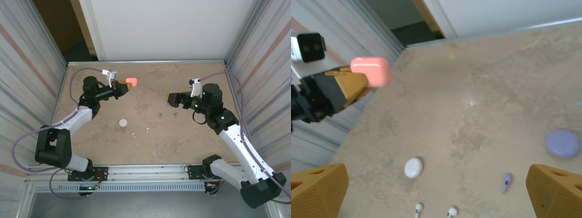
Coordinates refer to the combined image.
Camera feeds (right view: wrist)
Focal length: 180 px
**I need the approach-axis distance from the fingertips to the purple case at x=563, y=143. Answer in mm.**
In the pointing direction, the distance still to close between the jaws and the purple case at x=563, y=143 is 175 millimeters.

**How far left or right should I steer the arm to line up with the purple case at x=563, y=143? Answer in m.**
Measured left/right from the fingertips, the purple case at x=563, y=143 sits 0.21 meters right.

